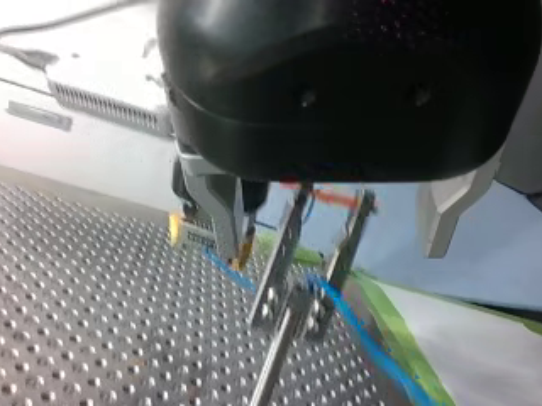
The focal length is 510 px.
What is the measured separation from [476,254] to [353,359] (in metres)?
0.510

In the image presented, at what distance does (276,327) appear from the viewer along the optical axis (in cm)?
21.1

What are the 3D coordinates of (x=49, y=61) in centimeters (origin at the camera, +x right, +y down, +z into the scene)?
(-11.8, -7.5, 28.4)

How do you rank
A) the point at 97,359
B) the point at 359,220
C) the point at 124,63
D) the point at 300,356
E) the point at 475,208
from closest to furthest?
the point at 359,220 < the point at 124,63 < the point at 97,359 < the point at 300,356 < the point at 475,208

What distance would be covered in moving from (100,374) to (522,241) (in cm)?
85.2

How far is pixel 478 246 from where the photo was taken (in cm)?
88.6

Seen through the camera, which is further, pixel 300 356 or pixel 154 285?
pixel 154 285

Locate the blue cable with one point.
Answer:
[359,332]

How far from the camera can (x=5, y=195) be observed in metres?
0.535

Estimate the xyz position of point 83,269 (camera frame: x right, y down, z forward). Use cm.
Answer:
(-15.5, 5.6, 43.5)

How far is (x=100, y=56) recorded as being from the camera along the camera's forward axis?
28.1cm

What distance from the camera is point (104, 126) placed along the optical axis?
3.510 ft

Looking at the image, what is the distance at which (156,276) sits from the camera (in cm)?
46.5

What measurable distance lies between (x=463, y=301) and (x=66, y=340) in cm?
58.5

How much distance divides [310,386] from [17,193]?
37.0cm

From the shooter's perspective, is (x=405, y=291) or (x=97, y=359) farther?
(x=405, y=291)

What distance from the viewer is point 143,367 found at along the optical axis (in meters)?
0.330

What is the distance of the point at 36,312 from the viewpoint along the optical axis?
1.158ft
